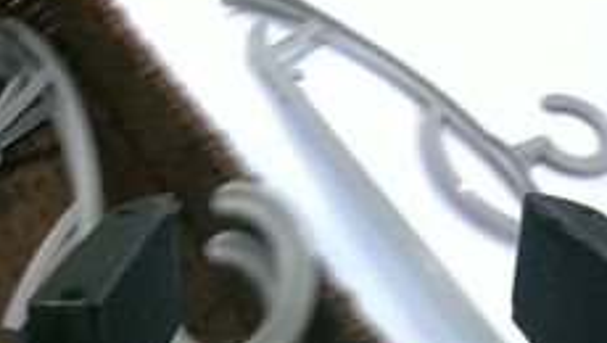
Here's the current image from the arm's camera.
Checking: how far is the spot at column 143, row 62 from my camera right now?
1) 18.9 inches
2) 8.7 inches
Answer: 2
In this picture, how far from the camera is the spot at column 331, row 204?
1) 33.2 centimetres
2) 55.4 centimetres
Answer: 1
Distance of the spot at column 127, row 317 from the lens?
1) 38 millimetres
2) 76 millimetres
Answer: 2
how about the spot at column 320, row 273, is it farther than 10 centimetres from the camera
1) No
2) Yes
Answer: 2
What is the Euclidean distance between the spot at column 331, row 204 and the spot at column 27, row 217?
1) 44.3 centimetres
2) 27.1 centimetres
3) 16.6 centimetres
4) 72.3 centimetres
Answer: 3
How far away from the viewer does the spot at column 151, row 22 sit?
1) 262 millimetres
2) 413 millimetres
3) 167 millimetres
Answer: 2
